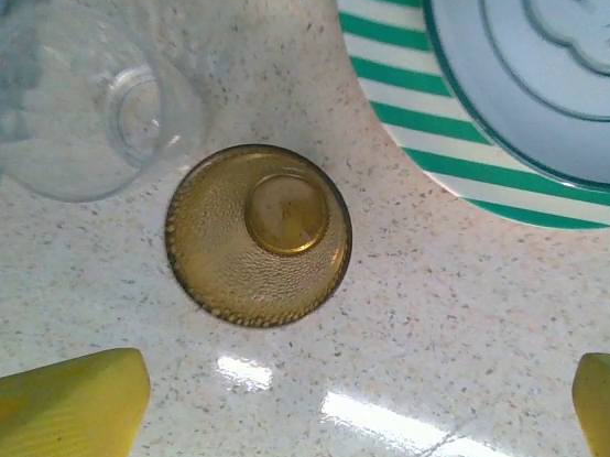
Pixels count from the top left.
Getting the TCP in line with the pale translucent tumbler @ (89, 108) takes one hundred fifty-one millimetres to the left and nineteen millimetres up.
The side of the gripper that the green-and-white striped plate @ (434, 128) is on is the right.
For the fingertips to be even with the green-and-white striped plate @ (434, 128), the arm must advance one hundred forty-six millimetres.
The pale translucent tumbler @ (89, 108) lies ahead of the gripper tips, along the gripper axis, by one hundred sixty-eight millimetres.
